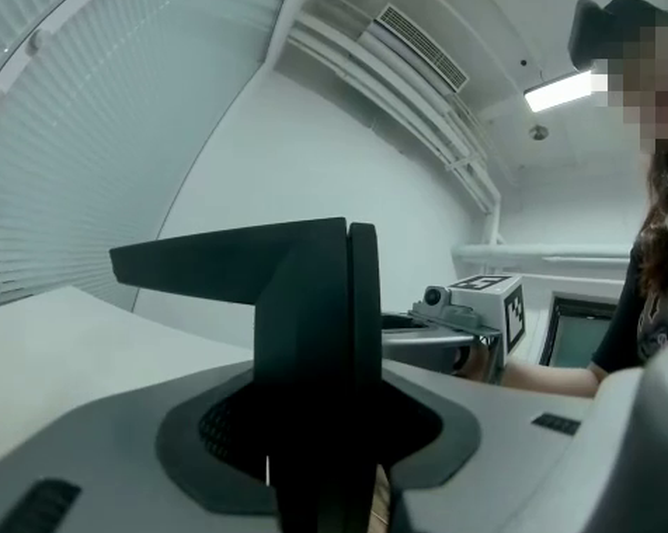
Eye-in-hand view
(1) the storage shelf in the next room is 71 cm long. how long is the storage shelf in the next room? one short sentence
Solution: the storage shelf is 71 cm long.
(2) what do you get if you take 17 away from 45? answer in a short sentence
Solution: 45 minus 17 is 28.
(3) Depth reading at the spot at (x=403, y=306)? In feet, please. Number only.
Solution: 7.0
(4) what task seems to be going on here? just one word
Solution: unclear
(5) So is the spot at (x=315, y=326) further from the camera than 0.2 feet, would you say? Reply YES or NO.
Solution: YES
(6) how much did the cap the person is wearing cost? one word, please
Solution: unknown
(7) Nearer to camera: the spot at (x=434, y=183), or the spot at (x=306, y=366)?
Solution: spot at (x=306, y=366)
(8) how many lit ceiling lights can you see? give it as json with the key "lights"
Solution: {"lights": 1}
